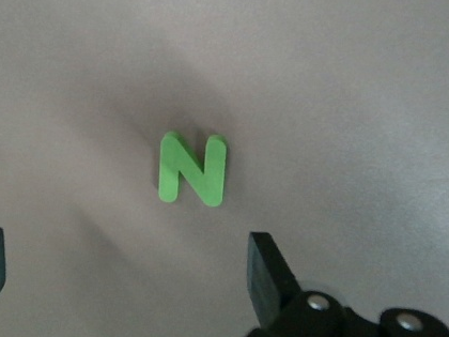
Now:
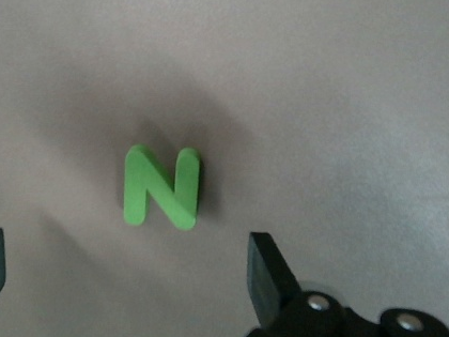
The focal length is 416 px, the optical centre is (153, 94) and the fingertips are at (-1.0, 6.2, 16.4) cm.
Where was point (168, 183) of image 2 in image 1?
[198, 164]
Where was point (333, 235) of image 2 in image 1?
[346, 214]
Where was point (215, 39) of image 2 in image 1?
[240, 38]
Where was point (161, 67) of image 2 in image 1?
[193, 64]
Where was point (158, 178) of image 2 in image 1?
[190, 160]
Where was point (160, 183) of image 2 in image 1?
[191, 165]
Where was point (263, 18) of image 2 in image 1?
[283, 20]
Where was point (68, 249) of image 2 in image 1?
[107, 226]
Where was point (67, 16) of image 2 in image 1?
[110, 18]
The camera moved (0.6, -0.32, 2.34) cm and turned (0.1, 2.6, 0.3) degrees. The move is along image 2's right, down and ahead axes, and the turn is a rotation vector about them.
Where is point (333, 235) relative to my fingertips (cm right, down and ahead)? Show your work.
Same point in image 1: (346, 214)
Lens distortion: small
Corrected for the turn = (346, 214) rotated by (-0.1, -2.6, -0.3) degrees = (324, 211)
Disparity in y = 211 - 235 = -24 px
Pixels from centre = 211 - 94 = 117 px
Depth = (focal length * move down - pixels from centre * move ahead) / disparity = (416 * (-0.32) - 117 * 2.34) / (-24) = (-133.12 - 273.78) / (-24) = -406.9 / (-24) = 17.0 cm
Right of the camera = (x - centre x) * depth / focal length = (333 - 153) * 17.0 / 416 = 7.4 cm
Down from the camera = (y - centre y) * depth / focal length = (235 - 94) * 17.0 / 416 = 5.8 cm
Offset = (right, down, depth) - fingertips = (7.4, 5.8, 17.0) - (-1.0, 6.2, 16.4) = (8.4, -0.4, 0.6) cm
Is that point where the fingertips would close? no
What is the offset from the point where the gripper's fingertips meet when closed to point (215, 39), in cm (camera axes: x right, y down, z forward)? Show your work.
Same point in image 1: (240, 38)
Lens distortion: small
Corrected for the turn = (240, 38) rotated by (-0.1, -2.6, -0.3) degrees = (220, 39)
Disparity in x = 220 - 215 = 5 px, too small to triangulate
Depth by eye: about 16.1 cm
Right of the camera = (x - centre x) * depth / focal length = (215 - 153) * 16.1 / 416 = 2.4 cm
Down from the camera = (y - centre y) * depth / focal length = (39 - 94) * 16.1 / 416 = -2.1 cm
Offset = (right, down, depth) - fingertips = (2.4, -2.1, 16.1) - (-1.0, 6.2, 16.4) = (3.4, -8.3, -0.3) cm
Is that point where the fingertips would close? no
